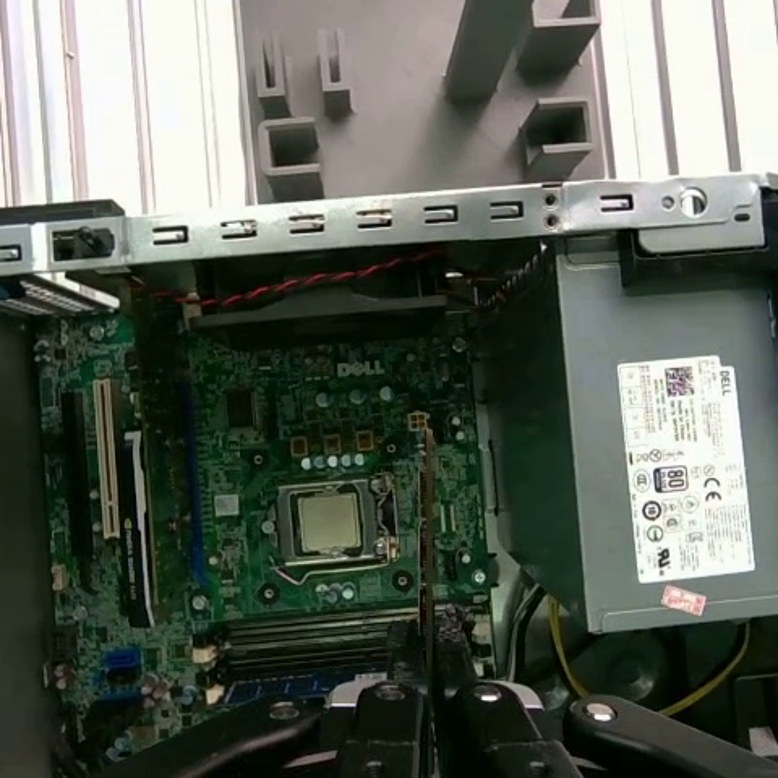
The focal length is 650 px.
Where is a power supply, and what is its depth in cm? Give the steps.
Location: (647, 470)
Endpoints: (635, 246), (657, 626)
Size in the image = sqrt((657 - 635)**2 + (626 - 246)**2) = 381 px
Real size ~ 13.2 cm
Depth = focal length * real size / size in the image = 650 * 13.2 / 381 = 22.5 cm
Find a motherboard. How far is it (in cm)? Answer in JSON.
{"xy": [307, 440], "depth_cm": 35.9}
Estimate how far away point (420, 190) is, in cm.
37.7
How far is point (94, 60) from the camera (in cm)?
37.6
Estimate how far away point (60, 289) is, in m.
0.295
